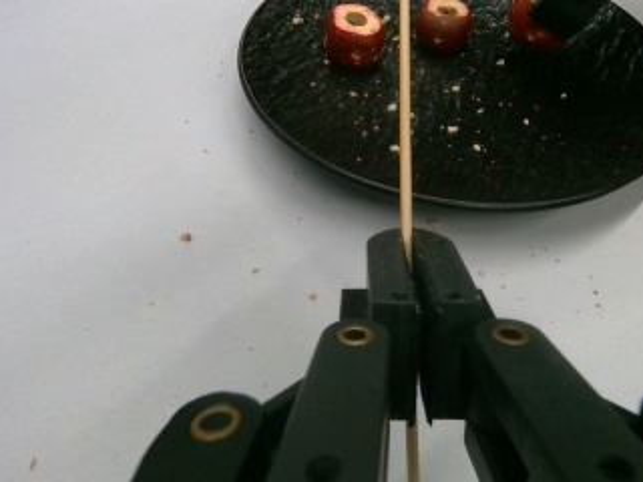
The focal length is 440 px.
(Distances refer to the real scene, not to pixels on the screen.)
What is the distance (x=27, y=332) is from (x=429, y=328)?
14.1 centimetres

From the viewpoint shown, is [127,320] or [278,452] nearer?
[278,452]

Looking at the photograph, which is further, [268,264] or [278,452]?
[268,264]

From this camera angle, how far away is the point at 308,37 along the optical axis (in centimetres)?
22.8

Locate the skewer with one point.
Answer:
[402, 121]

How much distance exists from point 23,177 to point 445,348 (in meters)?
0.20

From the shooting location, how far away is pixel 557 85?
0.676 ft

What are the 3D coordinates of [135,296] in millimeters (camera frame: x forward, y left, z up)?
(161, 66, -20)

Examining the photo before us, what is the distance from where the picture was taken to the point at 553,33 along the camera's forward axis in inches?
7.44

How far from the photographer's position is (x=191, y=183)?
0.19 m

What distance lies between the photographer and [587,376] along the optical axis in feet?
0.44

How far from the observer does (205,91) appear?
0.23 meters

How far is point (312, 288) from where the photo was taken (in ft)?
0.52

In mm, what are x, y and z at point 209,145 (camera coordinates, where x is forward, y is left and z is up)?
(204, 50, 44)

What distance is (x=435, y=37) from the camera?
8.66 inches

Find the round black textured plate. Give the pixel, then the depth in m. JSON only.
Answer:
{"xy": [577, 151], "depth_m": 0.174}

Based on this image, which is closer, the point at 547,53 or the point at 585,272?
the point at 585,272

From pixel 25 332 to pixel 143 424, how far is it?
0.183ft

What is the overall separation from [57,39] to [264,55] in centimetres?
13.4
